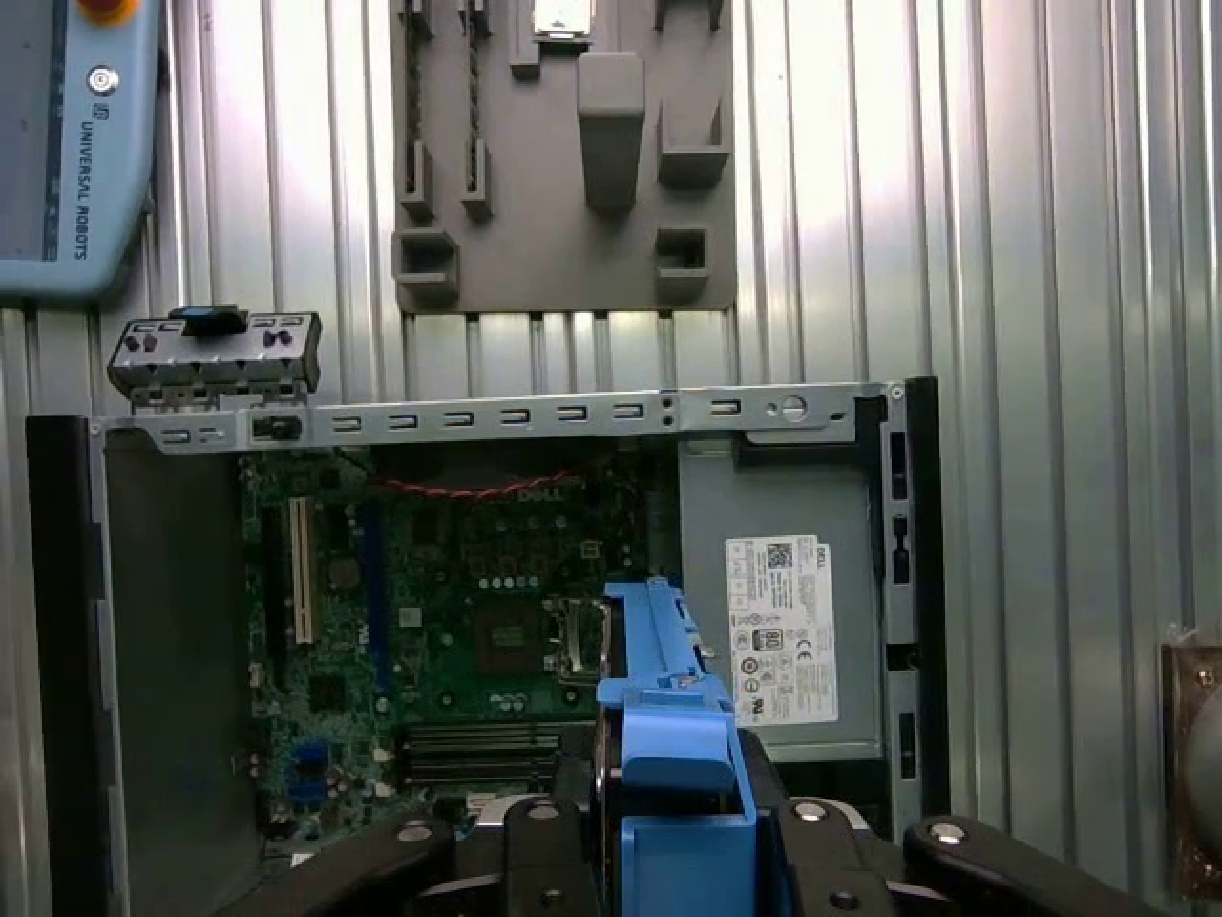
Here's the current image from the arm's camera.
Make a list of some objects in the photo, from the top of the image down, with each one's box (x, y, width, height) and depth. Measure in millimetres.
gray metal bracket: [99, 384, 787, 71]; 297 mm
green motherboard: [241, 445, 435, 411]; 451 mm
brown metal part: [1163, 642, 59, 258]; 459 mm

